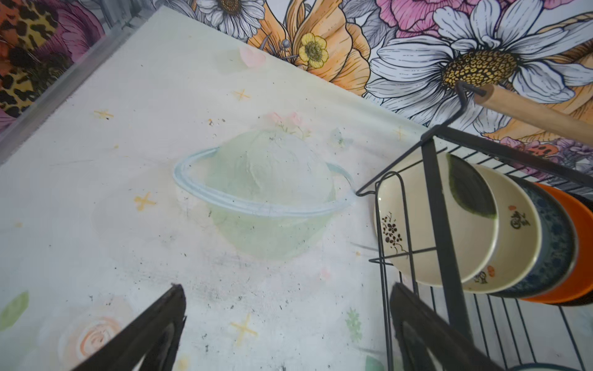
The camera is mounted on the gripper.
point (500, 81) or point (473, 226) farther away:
Point (500, 81).
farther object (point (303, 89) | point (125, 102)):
Point (303, 89).
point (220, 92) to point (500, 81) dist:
49.2 cm.
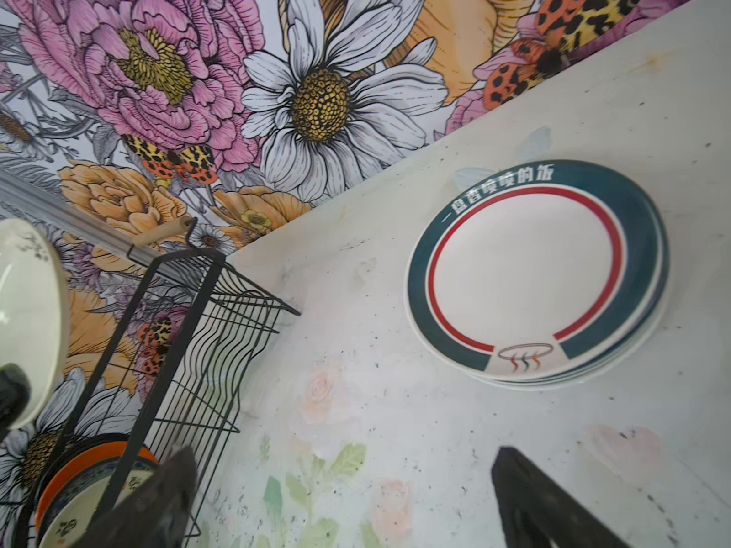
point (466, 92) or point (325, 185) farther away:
Point (325, 185).
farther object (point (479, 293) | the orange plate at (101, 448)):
The orange plate at (101, 448).
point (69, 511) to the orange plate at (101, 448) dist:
10.5 cm.
